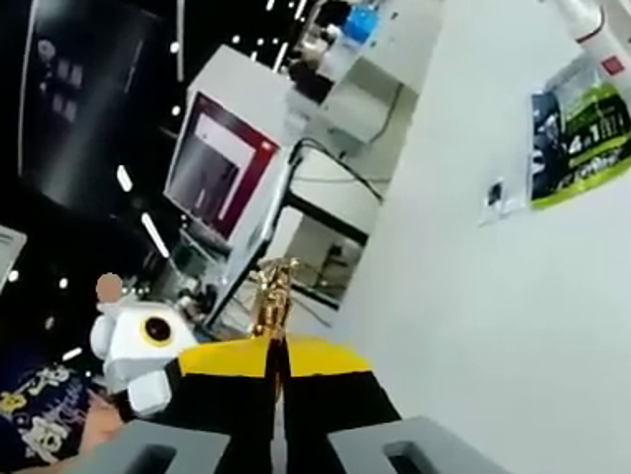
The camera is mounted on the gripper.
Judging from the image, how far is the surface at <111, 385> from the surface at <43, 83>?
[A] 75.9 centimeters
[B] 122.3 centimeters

[A] 75.9 centimeters

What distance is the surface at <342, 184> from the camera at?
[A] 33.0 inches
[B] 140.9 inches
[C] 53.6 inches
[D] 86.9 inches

[D] 86.9 inches

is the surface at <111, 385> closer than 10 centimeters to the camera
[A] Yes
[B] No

[B] No

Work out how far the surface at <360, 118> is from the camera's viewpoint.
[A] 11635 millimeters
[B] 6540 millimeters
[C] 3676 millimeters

[C] 3676 millimeters

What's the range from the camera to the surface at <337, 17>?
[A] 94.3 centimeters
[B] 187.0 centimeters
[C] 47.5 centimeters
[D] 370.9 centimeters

[D] 370.9 centimeters

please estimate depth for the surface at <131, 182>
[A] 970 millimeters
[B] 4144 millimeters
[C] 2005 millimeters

[B] 4144 millimeters

